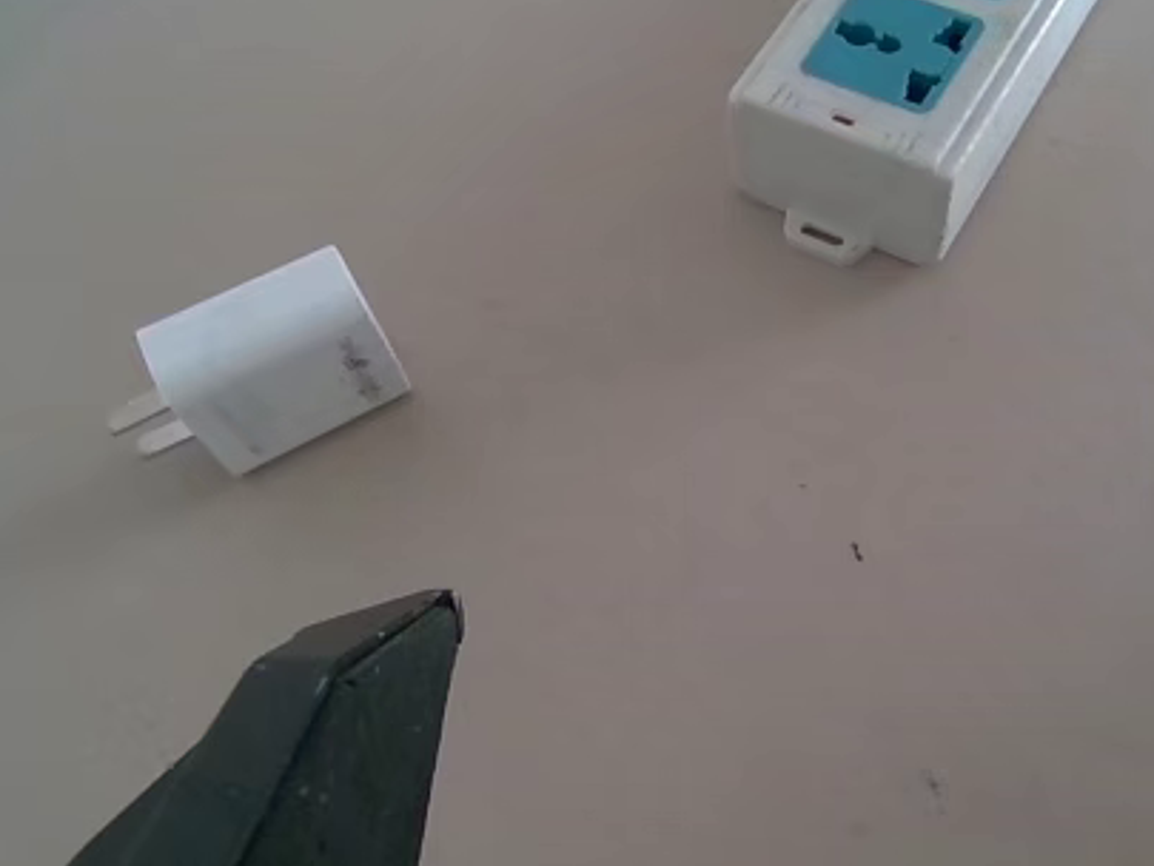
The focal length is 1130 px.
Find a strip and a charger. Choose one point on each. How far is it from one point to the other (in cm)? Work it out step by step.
Strip: pixel (941, 38), depth ≈ 25.6 cm
Charger: pixel (269, 363), depth ≈ 24.3 cm
Difference in the image plane ≈ 16.7 cm
Depth difference = 25.6 − 24.3 = 1.3 cm
Straight-line distance = √(difference in the image plane² + depth difference²) = √(16.7² + 1.3²) = 16.8 cm
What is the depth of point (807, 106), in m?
0.247
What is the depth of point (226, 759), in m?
0.069
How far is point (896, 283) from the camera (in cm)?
26.8
